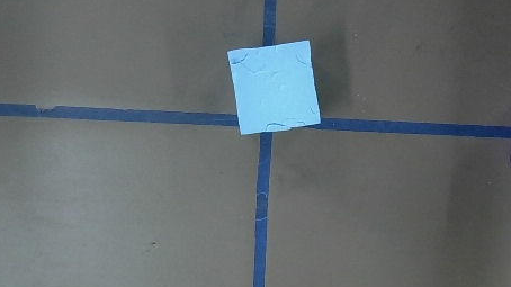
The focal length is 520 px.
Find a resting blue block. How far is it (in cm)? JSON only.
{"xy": [274, 84], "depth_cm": 37.5}
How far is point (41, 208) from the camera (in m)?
0.444
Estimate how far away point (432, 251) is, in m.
0.465
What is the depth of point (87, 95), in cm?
42.9
